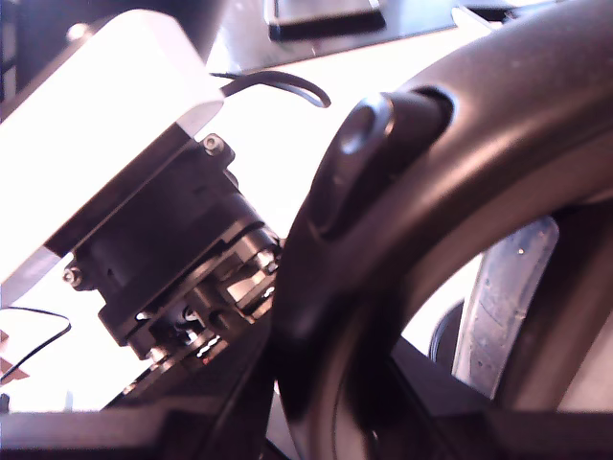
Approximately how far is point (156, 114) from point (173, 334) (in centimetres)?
8.8

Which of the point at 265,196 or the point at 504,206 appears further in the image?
the point at 265,196

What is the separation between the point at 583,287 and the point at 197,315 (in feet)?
0.372

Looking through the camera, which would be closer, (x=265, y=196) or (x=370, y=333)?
(x=370, y=333)

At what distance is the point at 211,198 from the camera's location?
15.6 centimetres

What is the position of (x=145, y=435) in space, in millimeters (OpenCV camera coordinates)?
(-21, 25, 54)

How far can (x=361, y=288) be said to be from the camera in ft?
0.275

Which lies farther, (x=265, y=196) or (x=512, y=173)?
(x=265, y=196)

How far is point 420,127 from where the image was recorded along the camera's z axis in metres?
0.076

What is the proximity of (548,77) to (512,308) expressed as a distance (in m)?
0.068

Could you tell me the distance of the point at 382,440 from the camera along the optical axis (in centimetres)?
10.4

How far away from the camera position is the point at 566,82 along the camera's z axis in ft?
0.223

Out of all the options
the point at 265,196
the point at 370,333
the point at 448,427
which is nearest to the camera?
the point at 448,427

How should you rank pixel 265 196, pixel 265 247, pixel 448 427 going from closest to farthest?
pixel 448 427 < pixel 265 247 < pixel 265 196

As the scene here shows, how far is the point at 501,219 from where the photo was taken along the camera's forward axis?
77 mm

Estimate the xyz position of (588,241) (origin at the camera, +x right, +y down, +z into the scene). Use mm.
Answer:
(63, 3, 99)

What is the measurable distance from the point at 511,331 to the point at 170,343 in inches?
4.37

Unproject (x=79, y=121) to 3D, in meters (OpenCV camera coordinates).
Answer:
(-0.048, -0.022, 0.090)

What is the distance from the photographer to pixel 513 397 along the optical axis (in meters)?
0.120

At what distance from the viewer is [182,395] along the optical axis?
0.083m

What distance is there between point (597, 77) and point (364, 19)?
0.880 m

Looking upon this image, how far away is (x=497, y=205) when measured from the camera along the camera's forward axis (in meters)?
0.075

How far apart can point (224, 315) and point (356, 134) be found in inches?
3.55
